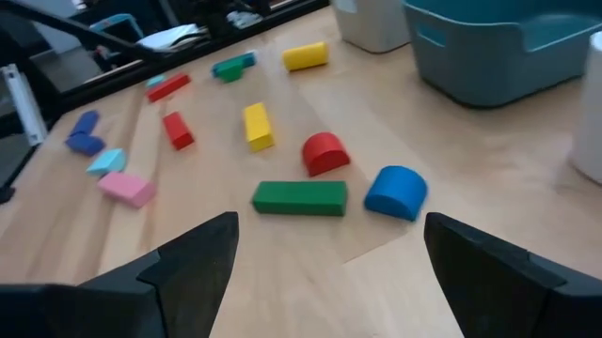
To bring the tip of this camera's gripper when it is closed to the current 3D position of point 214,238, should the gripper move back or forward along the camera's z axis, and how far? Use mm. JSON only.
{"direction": "back", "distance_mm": 24}

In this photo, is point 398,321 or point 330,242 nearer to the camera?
point 398,321

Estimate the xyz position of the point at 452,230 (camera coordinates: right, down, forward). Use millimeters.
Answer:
(44, 17, 87)

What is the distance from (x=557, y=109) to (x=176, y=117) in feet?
1.310

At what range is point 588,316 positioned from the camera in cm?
5.1

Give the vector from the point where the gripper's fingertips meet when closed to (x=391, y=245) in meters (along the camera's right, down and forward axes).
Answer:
(0.047, 0.030, 0.086)

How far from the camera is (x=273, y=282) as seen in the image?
7.84 inches

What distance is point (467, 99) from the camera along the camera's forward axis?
0.867ft

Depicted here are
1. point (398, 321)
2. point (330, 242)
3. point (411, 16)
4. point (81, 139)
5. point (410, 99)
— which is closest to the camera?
point (398, 321)

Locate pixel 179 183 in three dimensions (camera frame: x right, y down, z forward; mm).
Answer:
(-127, 14, 312)

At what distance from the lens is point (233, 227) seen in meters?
0.099

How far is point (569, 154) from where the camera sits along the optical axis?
0.201 metres

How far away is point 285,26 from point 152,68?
0.908 ft

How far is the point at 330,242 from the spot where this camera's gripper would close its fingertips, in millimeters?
105

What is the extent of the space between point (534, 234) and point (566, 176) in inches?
2.11

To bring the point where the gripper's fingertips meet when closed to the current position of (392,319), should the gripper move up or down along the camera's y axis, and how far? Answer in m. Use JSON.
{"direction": "down", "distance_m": 0.062}

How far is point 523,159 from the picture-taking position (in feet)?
0.704

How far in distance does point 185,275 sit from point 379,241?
0.500 ft

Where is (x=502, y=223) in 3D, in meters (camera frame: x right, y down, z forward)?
(0.122, 0.033, 0.184)

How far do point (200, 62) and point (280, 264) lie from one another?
509 millimetres

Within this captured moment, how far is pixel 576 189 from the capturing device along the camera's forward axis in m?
0.187

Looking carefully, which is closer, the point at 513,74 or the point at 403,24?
the point at 513,74

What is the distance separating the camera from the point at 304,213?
0.232m

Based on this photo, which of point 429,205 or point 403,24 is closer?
point 429,205

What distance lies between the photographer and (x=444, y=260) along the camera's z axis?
0.301ft

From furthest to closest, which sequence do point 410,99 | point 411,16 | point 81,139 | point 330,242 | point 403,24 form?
point 81,139, point 403,24, point 410,99, point 411,16, point 330,242

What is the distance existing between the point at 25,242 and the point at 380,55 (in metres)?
0.456
